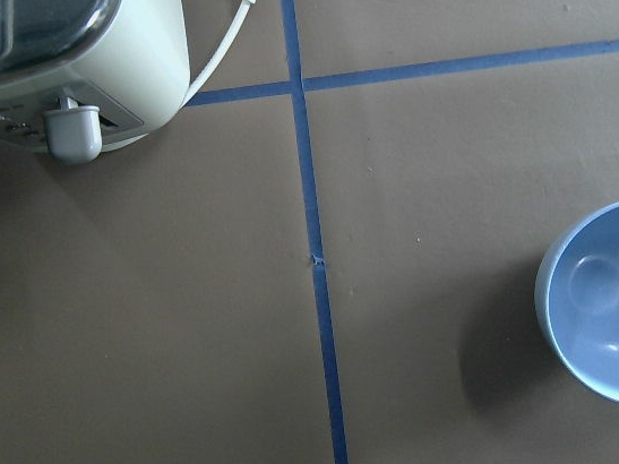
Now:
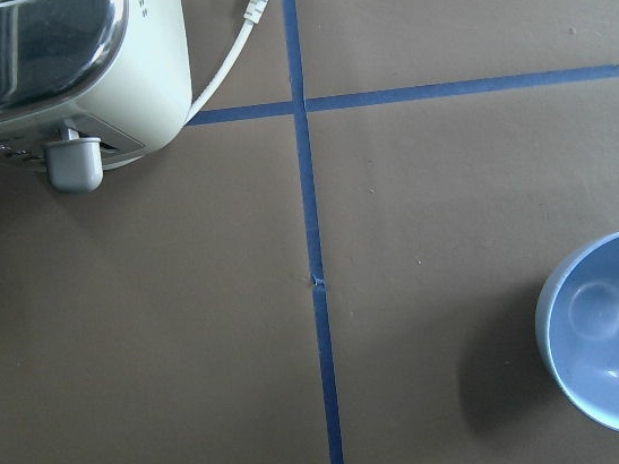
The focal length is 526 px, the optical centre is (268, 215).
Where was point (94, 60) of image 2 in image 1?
[91, 24]
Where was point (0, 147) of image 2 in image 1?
[0, 118]
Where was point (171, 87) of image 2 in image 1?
[169, 62]
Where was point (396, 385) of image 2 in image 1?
[397, 362]
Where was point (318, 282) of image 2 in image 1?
[318, 261]
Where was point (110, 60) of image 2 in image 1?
[107, 24]
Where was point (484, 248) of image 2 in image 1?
[483, 224]
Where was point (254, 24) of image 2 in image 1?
[250, 4]
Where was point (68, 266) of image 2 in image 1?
[68, 248]
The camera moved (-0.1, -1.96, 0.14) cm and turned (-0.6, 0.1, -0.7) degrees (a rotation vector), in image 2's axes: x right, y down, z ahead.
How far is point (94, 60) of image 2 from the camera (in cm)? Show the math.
In image 1: (91, 24)
Lens distortion: small
Without the rotation = (91, 24) rotated by (0.6, -0.1, 0.7) degrees = (92, 15)
Parallax in y = 15 − 60 = -45 px
Pixels from centre = 15 − 215 = -200 px
Depth = (focal length × move down − pixels from centre × move ahead) ÷ parallax = (526 × (-1.96) − (-200) × 0.14) ÷ (-45) = (-1030.96 − (-28)) ÷ (-45) = -1002.96 ÷ (-45) = 22.3 cm
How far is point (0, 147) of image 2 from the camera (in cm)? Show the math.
In image 1: (0, 118)
Lens distortion: small
Without the rotation = (0, 118) rotated by (0.6, -0.1, 0.7) degrees = (0, 109)
Parallax in y = 109 − 147 = -38 px
Pixels from centre = 109 − 215 = -106 px
Depth = (focal length × move down − pixels from centre × move ahead) ÷ parallax = (526 × (-1.96) − (-106) × 0.14) ÷ (-38) = (-1030.96 − (-14.84)) ÷ (-38) = -1016.12 ÷ (-38) = 26.7 cm
